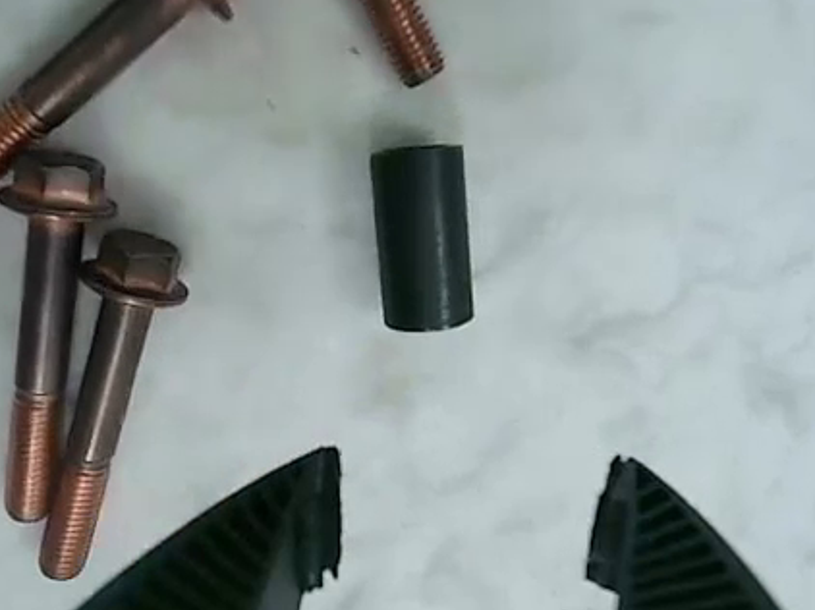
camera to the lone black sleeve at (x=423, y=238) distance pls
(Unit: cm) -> 16.0
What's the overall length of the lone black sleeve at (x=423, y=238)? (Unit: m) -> 0.034
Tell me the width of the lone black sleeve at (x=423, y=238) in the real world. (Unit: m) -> 0.017
